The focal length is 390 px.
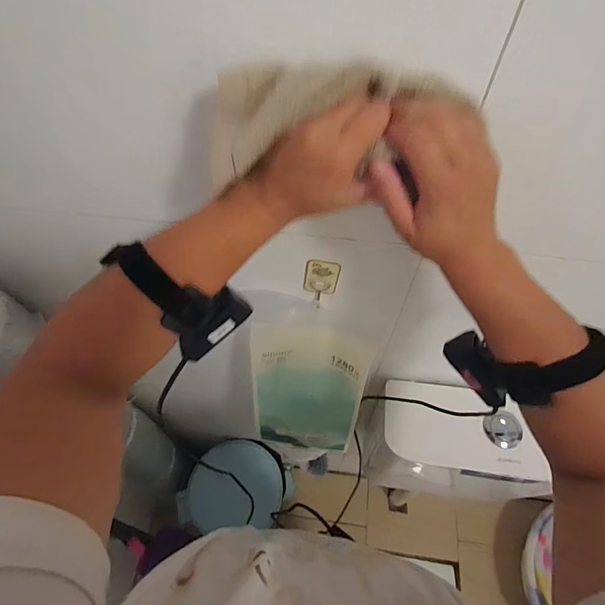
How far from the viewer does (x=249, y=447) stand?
105.5cm

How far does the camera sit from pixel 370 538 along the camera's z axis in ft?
3.951

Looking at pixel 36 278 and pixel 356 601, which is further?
pixel 36 278

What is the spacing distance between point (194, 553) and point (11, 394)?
177 mm

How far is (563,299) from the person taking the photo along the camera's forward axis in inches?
31.23

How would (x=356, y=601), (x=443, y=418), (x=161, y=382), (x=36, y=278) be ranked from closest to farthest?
(x=356, y=601)
(x=36, y=278)
(x=443, y=418)
(x=161, y=382)

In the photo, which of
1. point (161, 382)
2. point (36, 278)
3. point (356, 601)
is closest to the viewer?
point (356, 601)

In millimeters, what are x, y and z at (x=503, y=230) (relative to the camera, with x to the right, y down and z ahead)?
(434, -156, 845)

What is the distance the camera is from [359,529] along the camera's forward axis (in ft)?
3.972

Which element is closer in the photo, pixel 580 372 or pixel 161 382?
pixel 580 372

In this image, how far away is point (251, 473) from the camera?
1031 millimetres

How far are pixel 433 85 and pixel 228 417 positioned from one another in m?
0.934

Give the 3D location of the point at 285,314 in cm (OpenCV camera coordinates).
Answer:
(-2.1, 1.5, 50.5)

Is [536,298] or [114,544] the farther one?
[114,544]

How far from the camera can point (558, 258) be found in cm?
78.3

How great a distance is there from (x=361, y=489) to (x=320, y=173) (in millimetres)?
1217

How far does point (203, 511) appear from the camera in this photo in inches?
39.97

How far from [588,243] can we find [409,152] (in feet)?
2.181

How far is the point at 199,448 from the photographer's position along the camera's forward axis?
1.027 m

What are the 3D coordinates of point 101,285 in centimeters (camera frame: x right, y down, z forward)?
(-14.0, -1.2, 27.4)

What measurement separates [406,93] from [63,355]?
274mm

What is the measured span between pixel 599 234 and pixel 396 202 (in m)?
0.645

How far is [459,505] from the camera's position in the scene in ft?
3.836
